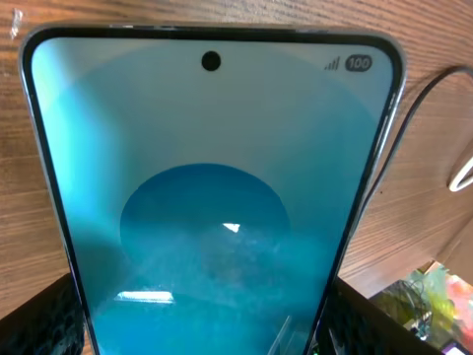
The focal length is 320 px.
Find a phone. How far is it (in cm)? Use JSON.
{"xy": [211, 127], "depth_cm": 6.0}
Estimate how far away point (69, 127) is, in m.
0.060
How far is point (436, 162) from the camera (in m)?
0.328
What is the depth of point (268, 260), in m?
0.076
